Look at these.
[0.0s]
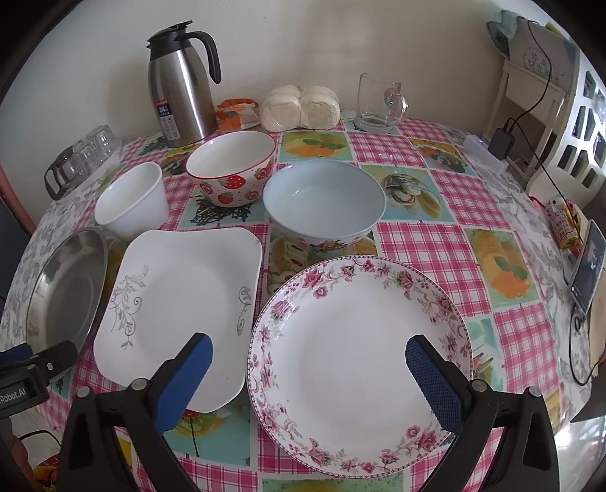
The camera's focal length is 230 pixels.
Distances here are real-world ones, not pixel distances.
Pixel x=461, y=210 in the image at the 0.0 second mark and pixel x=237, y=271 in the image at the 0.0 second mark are 0.305 m apart.
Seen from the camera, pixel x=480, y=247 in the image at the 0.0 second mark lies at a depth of 0.240 m.
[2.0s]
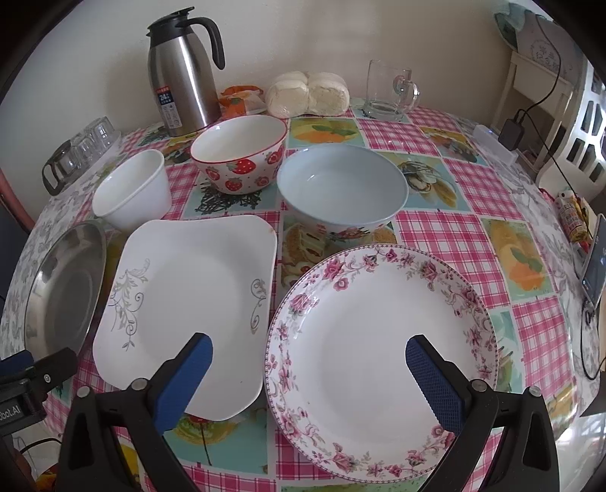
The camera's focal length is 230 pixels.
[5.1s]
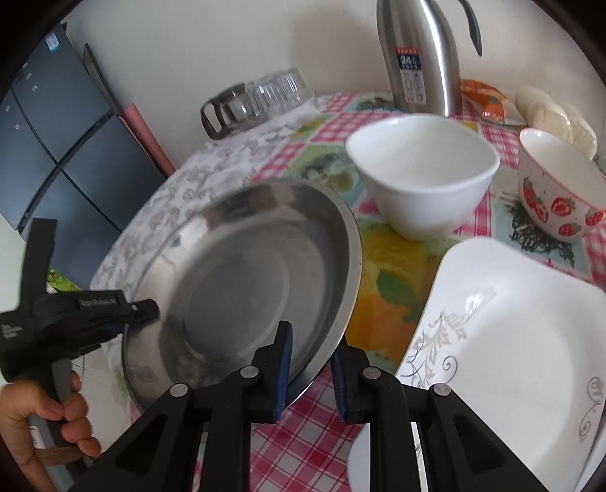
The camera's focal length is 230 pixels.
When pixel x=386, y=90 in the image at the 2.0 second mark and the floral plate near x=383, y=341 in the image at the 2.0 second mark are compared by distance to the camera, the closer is the floral plate near x=383, y=341 in the image at the 2.0 second mark.
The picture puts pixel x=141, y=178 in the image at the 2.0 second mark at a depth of 0.249 m.
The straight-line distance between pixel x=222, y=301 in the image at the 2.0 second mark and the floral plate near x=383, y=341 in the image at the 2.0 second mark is 0.134 m.
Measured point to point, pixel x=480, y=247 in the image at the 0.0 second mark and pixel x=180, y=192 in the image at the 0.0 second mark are 0.428 m apart.
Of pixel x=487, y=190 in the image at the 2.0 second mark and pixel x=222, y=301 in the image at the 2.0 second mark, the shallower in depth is pixel x=222, y=301 in the image at the 2.0 second mark.
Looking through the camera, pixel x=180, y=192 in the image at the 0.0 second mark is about 0.299 m away.
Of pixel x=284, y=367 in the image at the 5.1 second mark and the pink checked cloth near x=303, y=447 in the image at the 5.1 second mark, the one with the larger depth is the pink checked cloth near x=303, y=447 in the image at the 5.1 second mark.
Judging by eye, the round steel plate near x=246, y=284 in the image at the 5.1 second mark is 0.186 m from the camera.
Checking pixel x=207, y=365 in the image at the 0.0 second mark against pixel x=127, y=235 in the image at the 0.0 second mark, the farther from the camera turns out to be pixel x=127, y=235 in the image at the 0.0 second mark.
